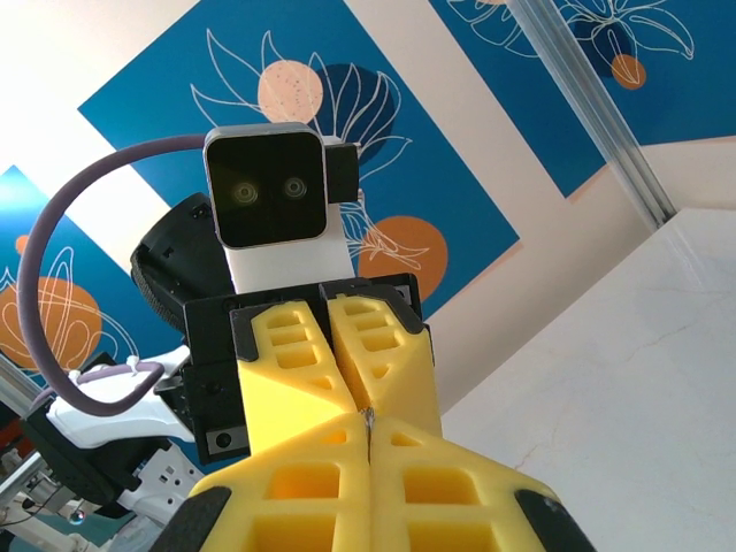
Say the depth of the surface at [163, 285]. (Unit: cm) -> I'd say 24.3 centimetres.
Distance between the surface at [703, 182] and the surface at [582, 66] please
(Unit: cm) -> It comes to 26.6 centimetres.
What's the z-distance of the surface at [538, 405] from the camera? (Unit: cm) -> Approximately 64.2 centimetres.
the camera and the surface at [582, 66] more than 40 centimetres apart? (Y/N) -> Y
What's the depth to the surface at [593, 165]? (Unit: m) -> 0.802 metres from the camera.
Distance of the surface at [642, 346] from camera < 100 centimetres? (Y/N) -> Y
